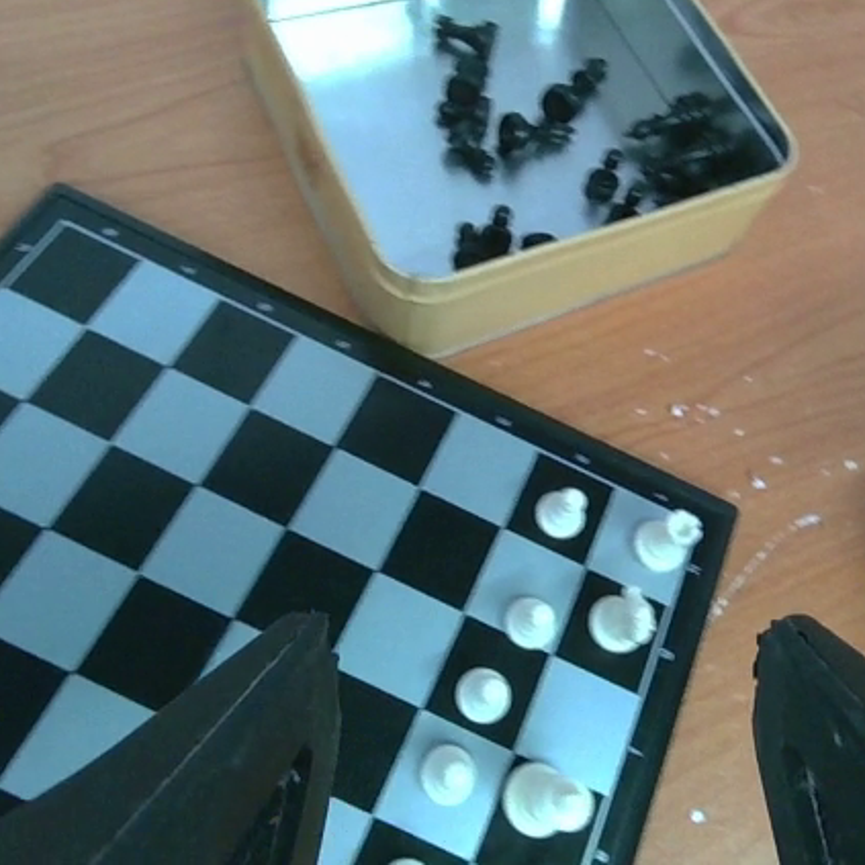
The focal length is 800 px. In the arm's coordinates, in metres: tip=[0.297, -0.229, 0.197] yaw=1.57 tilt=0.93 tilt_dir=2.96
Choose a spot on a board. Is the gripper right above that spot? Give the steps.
Board: pixel (156, 457)
Going straight down, the gripper lands at: (423, 740)
Offset right in the image ≈ -0.092 m
Offset up in the image ≈ 0.083 m
Image right, in the arm's axes = (cos(yaw), sin(yaw)) = (cos(1.57), sin(1.57)) = (0.001, 1.000)
Image up, in the arm's axes = (-sin(yaw), cos(yaw)) = (-1.000, 0.001)
Move = offset right × image right + offset up × image up = -0.092 × (0.001, 1.000) + 0.083 × (-1.000, 0.001) = (-0.083, -0.092) m
Target = tip + move = (0.297, -0.229) + (-0.083, -0.092) = (0.214, -0.321) m
Length of the move = √((-0.083)² + (-0.092)²) = 0.124 m
Lined up (within 0.02 m)? 0.124 ≥ 0.02, so no
